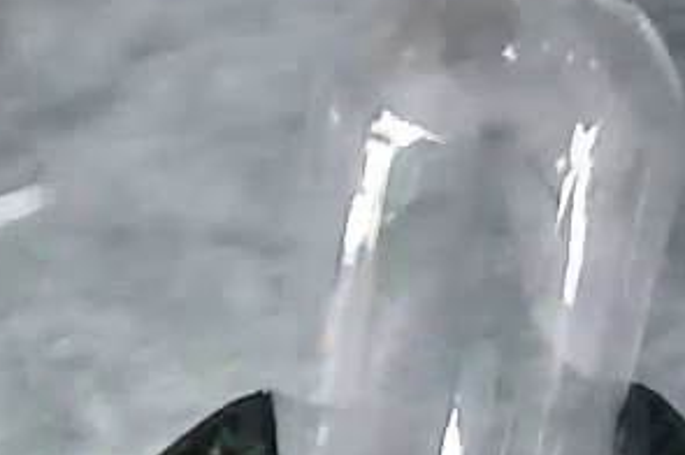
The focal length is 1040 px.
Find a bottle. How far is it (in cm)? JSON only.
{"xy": [495, 172], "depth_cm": 12.9}
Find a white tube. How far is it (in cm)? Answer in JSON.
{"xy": [31, 200], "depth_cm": 14.4}
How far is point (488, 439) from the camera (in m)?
0.140
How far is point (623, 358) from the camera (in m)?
0.140
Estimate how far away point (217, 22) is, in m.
0.135
